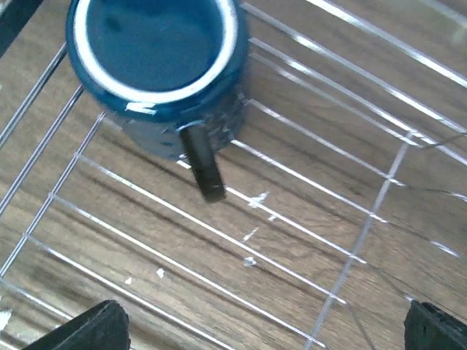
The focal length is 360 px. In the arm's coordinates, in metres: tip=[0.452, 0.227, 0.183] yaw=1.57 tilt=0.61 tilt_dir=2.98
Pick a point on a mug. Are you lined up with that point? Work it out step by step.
Mug: at (158, 44)
Going straight down, the gripper lands at: (240, 278)
Error right in the image: about -0.043 m
Error up in the image: about 0.111 m
Image right, in the arm's axes = (cos(yaw), sin(yaw)) = (cos(1.57), sin(1.57)) = (0.001, 1.000)
Image up, in the arm's axes = (-sin(yaw), cos(yaw)) = (-1.000, 0.001)
Move = error right * image right + error up * image up = -0.043 * (0.001, 1.000) + 0.111 * (-1.000, 0.001) = (-0.111, -0.043) m
New position = tip + move = (0.452, 0.227) + (-0.111, -0.043) = (0.341, 0.184) m
Distance to move = sqrt((-0.111)^2 + (-0.043)^2) = 0.119 m
Lined up (within 0.02 m)? 0.119 >= 0.02, so no
